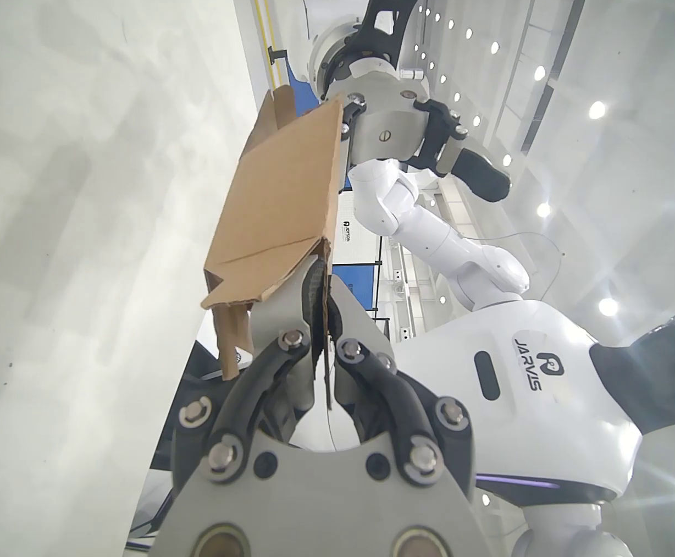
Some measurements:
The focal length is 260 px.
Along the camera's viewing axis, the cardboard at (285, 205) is 4.4 inches out.
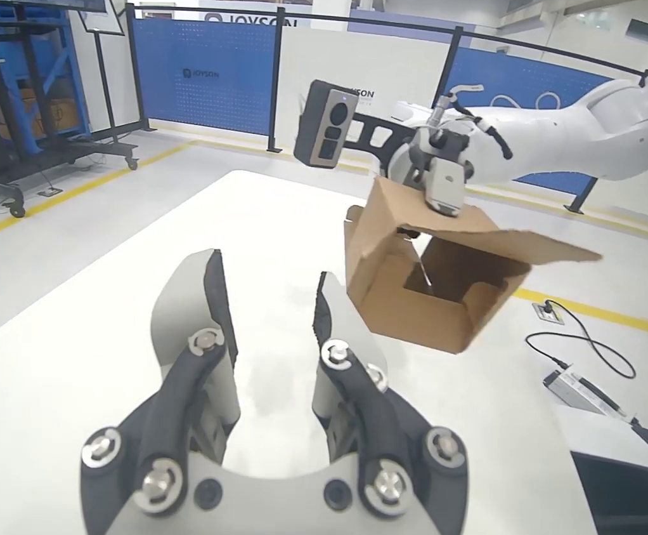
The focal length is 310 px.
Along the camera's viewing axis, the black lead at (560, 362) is 50.0 inches out.
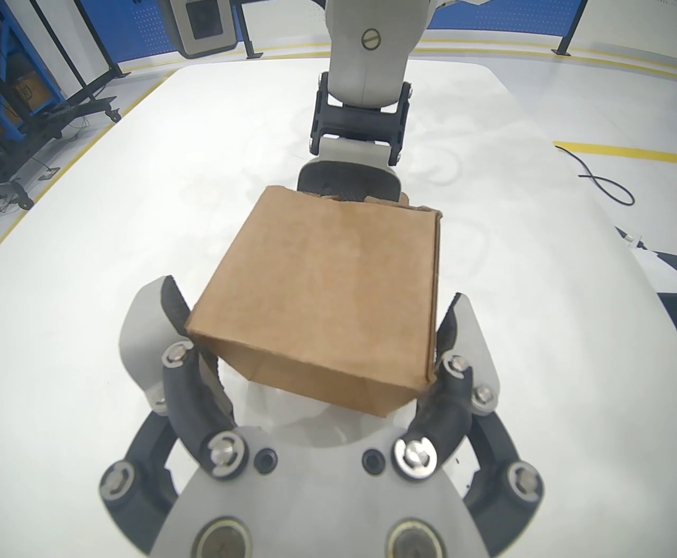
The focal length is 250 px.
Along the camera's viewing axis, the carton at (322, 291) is 3.5 inches out.
